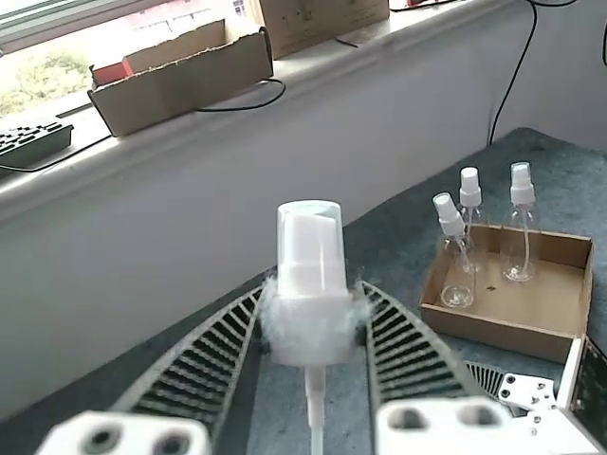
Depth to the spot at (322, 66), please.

It's 52.6 centimeters away.

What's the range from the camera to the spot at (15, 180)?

About 42.0 centimeters from the camera.

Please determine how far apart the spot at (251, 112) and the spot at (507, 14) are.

About 43.6 centimeters apart.

